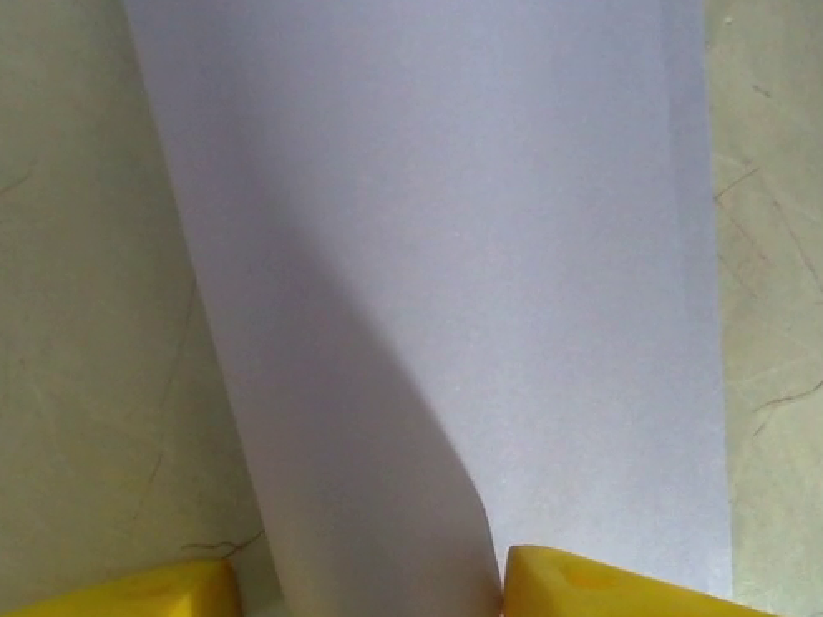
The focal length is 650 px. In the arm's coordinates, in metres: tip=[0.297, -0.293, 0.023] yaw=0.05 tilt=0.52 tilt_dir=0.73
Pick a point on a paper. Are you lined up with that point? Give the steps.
Paper: pixel (435, 138)
Where the gripper would land: (355, 573)
Offset right in the image ≈ 0.012 m
Offset up in the image ≈ 0.061 m
Image right, in the arm's axes = (cos(yaw), sin(yaw)) = (cos(0.05), sin(0.05)) = (0.999, 0.050)
Image up, in the arm's axes = (-sin(yaw), cos(yaw)) = (-0.050, 0.999)
Move = offset right × image right + offset up × image up = 0.012 × (0.999, 0.050) + 0.061 × (-0.050, 0.999) = (0.009, 0.062) m
Target = tip + move = (0.297, -0.293) + (0.009, 0.062) = (0.306, -0.231) m
Length of the move = √(0.009² + 0.062²) = 0.063 m
Lined up (within 0.02 m)? 0.063 ≥ 0.02, so no
